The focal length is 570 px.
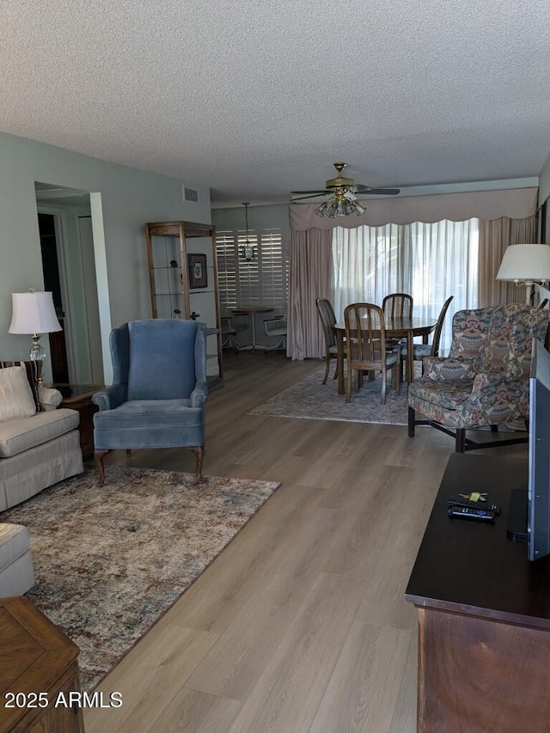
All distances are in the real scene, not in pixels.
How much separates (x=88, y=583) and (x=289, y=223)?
779 centimetres

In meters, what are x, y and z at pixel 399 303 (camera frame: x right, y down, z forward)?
(1.70, -0.86, 7.86)

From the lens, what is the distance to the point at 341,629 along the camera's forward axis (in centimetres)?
221

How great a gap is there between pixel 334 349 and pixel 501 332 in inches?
105

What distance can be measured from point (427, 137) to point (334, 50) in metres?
2.31

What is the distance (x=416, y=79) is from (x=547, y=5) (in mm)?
947

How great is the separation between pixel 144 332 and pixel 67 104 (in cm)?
165

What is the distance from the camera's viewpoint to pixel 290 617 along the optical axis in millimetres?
2305

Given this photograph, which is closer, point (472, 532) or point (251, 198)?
point (472, 532)

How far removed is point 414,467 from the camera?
397 cm

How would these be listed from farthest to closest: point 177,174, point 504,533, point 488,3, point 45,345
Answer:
point 177,174 → point 45,345 → point 488,3 → point 504,533

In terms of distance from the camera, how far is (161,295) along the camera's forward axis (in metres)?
6.36

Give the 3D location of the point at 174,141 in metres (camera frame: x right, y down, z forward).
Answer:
(-0.82, -1.83, 4.65)

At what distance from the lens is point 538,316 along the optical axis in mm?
4012

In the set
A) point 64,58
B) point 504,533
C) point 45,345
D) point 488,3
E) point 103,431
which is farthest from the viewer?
point 45,345

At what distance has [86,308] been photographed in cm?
666

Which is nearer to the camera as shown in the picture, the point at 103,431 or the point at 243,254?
the point at 103,431

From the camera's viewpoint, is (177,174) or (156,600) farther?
(177,174)

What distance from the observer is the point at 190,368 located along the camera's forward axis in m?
4.40

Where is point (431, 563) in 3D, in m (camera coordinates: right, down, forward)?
(0.40, 0.50, 1.47)

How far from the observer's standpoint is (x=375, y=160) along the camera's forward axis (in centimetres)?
578

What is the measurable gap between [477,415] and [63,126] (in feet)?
11.7

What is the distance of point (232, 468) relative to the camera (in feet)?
13.3
